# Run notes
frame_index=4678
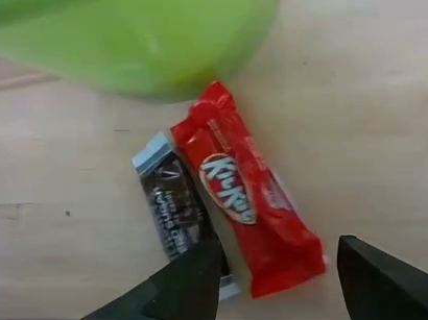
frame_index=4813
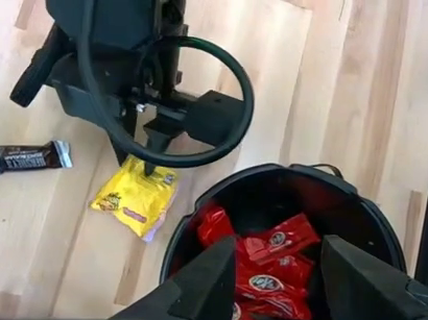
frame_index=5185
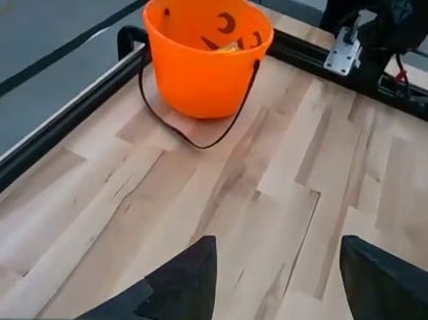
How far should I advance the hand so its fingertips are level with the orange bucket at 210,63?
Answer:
14.5 in
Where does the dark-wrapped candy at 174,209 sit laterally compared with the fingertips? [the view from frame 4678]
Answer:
left by 1.7 in
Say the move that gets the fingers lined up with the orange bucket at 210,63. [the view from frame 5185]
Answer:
left by 2.4 in / up by 2.5 in
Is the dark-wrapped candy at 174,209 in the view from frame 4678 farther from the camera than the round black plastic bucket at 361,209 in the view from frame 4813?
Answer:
no
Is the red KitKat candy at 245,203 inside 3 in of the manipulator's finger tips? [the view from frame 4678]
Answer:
yes
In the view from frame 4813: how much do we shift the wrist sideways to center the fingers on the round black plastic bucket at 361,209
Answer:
right by 3.0 in
